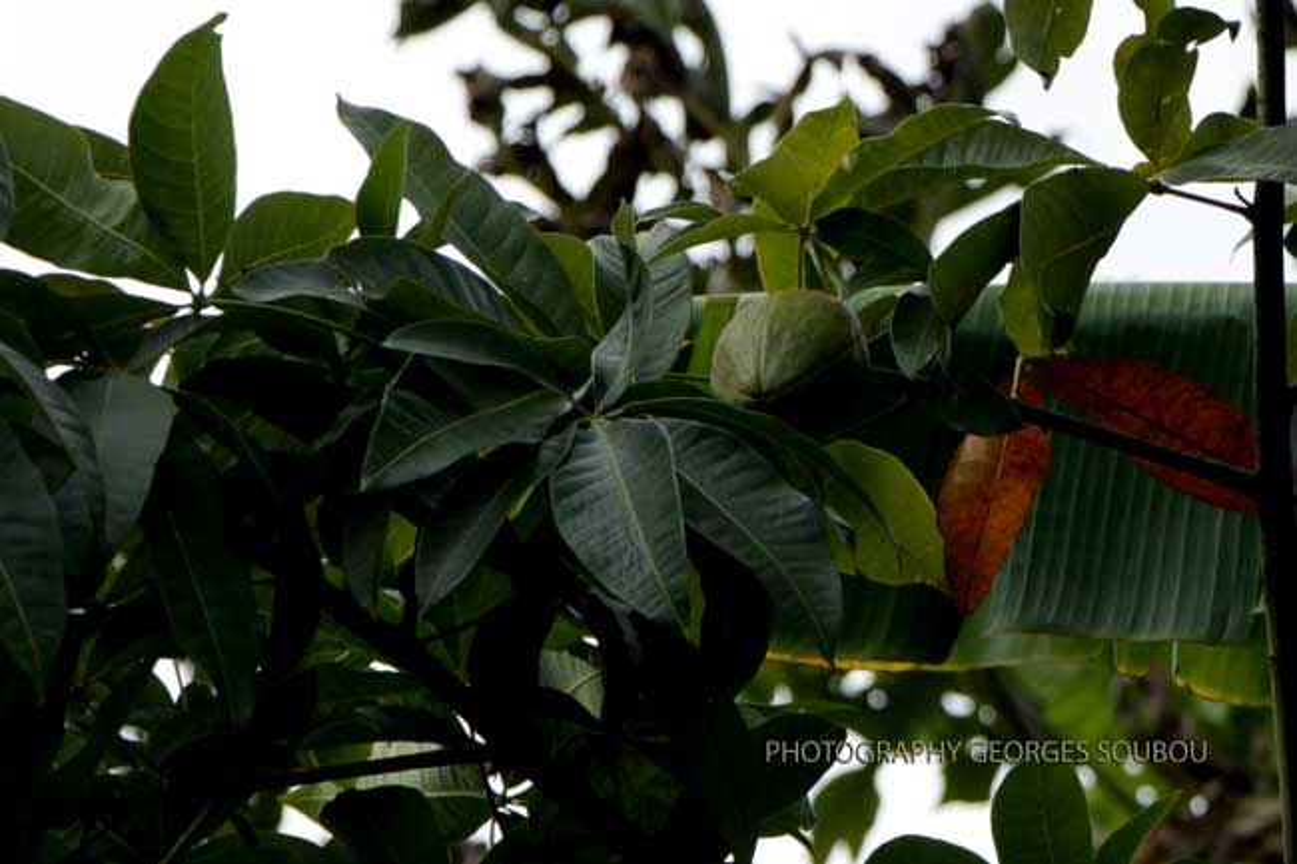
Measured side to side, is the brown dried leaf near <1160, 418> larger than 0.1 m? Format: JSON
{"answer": false}
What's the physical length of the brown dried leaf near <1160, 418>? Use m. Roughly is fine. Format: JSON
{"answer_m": 0.2}
